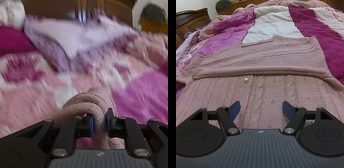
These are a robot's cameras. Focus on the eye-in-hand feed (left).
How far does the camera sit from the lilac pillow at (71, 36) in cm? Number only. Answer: 46.2
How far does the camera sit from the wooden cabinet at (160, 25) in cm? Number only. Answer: 192.4
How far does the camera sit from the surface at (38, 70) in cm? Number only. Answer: 35.1
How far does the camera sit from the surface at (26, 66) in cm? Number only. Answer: 34.3
